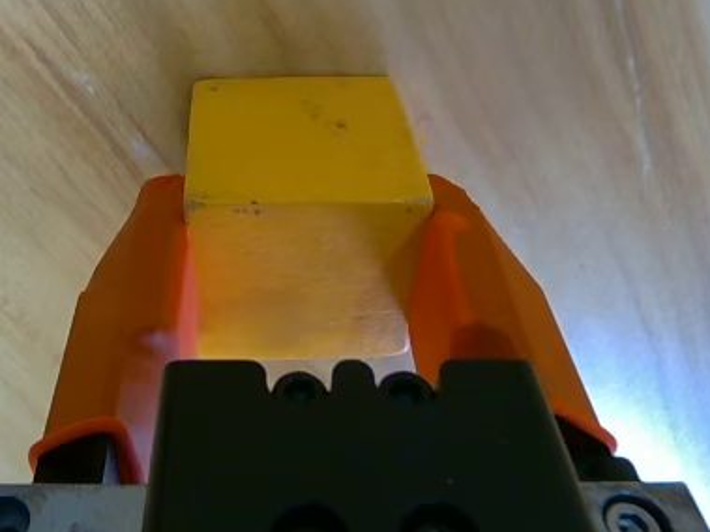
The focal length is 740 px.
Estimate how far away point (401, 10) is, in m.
0.140
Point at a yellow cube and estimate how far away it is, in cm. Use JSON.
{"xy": [310, 195], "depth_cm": 12.0}
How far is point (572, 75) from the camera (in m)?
0.151
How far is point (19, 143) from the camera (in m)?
0.155
